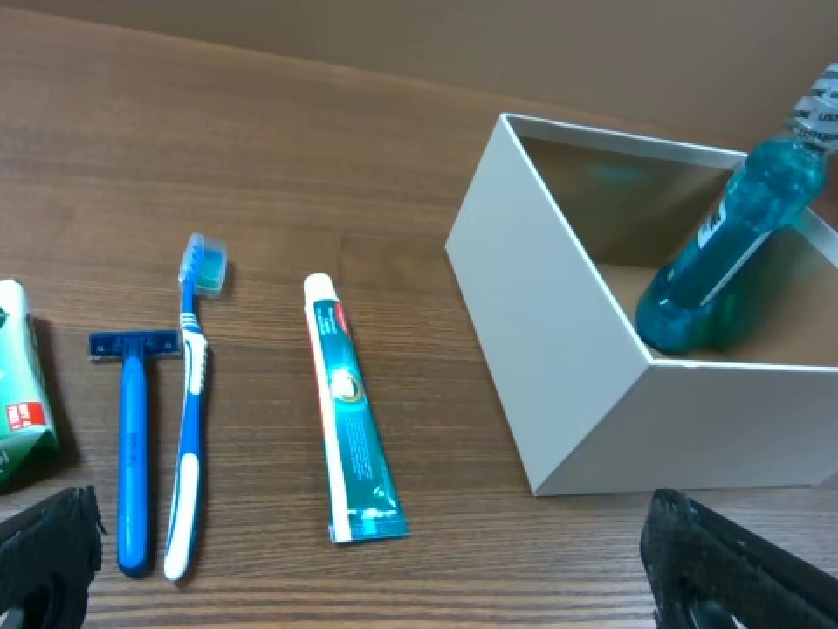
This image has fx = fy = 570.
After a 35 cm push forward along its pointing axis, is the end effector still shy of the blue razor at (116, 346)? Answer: No.
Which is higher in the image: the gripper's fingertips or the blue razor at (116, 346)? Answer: The blue razor at (116, 346).
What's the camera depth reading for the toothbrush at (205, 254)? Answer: 32.3 cm.
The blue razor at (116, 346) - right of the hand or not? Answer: No.
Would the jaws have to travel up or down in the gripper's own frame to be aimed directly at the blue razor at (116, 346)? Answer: Down.
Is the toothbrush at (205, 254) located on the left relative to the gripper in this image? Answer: Yes.
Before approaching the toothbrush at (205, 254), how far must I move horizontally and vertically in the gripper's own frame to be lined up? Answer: 9.7 cm to the left, then 3.8 cm down.
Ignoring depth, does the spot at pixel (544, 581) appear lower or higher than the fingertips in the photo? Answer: Lower.
